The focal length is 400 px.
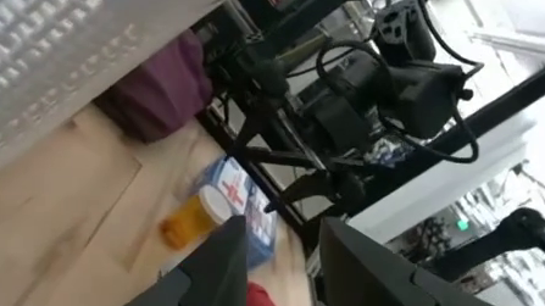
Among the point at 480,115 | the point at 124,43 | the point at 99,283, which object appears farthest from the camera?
the point at 480,115

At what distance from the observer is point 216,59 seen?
0.713 m

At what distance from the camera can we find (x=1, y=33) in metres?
0.088

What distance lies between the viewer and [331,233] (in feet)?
0.312

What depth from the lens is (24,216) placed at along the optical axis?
248 mm

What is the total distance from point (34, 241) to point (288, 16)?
1.742 feet

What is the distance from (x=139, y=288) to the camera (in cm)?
29.8

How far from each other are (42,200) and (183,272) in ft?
0.803

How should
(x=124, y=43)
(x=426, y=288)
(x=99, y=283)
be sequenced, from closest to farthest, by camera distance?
(x=426, y=288)
(x=124, y=43)
(x=99, y=283)

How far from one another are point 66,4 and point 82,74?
22 mm

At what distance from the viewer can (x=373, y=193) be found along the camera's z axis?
2.656 feet

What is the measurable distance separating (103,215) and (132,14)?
0.836 feet

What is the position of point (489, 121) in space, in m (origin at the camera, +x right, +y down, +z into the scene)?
(0.410, -0.060, 0.773)

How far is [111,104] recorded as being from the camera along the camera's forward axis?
427 millimetres

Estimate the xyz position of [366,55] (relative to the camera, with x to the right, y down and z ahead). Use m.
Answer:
(0.102, -0.107, 0.445)

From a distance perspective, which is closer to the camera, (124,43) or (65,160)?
(124,43)

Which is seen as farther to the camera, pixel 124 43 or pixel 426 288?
pixel 124 43

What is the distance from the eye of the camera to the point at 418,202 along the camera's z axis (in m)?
4.277

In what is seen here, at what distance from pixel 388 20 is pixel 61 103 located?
431 mm

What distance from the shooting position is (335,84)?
43.3 cm

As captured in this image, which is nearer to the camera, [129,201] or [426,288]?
[426,288]

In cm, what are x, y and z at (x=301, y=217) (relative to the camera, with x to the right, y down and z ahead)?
(5.8, 13.3, 81.2)

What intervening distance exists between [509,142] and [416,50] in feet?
14.186
